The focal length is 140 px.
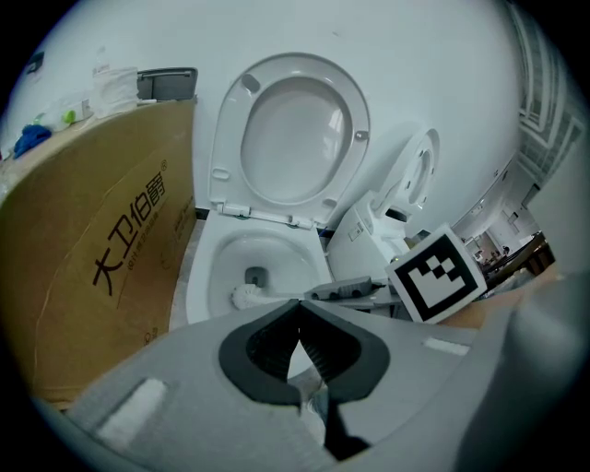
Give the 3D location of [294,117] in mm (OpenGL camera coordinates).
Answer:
(-5, 244, -239)

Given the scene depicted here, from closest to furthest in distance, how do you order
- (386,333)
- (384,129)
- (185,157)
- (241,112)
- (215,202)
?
(386,333)
(241,112)
(215,202)
(185,157)
(384,129)

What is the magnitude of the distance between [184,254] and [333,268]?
34.34 inches

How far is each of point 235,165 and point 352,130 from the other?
0.275 m

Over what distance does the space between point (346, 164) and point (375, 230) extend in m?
0.428

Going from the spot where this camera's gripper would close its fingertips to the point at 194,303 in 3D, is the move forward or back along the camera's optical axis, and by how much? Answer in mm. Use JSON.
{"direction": "forward", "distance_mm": 102}

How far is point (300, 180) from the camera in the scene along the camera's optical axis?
0.348 m

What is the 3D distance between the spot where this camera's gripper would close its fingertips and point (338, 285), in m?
0.094

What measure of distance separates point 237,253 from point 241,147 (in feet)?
0.992

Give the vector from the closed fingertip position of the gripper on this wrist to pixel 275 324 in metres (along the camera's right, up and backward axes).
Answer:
(-0.020, 0.004, 0.042)

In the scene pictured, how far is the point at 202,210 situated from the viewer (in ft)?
2.293

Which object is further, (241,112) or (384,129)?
(384,129)

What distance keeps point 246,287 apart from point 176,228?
41.7 centimetres

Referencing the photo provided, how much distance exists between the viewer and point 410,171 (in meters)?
0.488

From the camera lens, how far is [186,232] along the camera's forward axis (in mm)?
591

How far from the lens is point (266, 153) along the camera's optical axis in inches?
11.14

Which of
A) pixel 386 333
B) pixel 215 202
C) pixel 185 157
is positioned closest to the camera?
pixel 386 333

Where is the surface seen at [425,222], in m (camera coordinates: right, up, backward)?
(1.468, 0.137, -1.255)

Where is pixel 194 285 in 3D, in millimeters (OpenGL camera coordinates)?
(-206, -102, -233)

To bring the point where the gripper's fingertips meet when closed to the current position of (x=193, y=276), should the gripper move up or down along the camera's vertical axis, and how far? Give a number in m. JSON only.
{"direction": "down", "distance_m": 0.032}

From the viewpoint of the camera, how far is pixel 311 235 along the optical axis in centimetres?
46.8

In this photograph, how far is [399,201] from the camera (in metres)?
0.571

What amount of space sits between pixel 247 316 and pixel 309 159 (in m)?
0.337

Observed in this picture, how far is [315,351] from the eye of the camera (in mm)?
80

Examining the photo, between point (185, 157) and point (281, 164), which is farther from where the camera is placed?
point (185, 157)

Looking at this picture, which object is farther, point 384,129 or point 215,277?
point 384,129

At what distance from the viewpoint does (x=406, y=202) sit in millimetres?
588
